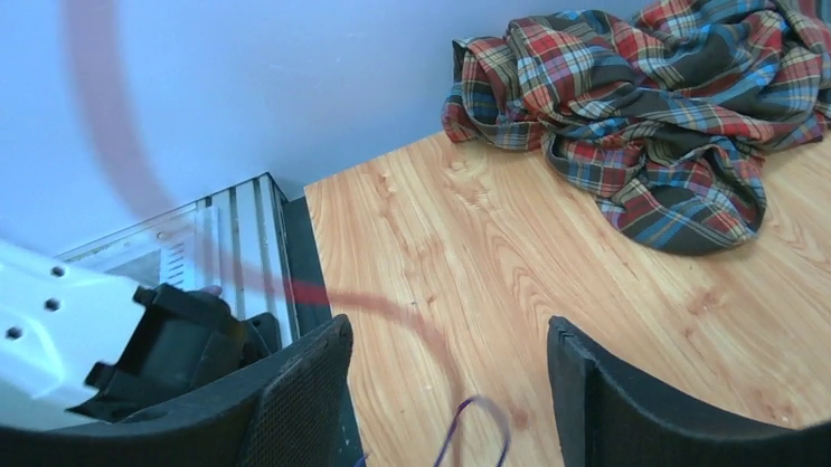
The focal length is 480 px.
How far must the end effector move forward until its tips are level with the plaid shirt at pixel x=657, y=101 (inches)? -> Close to 11.4 inches.
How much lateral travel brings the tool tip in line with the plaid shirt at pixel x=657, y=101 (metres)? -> I'd say 0.165 metres to the right.
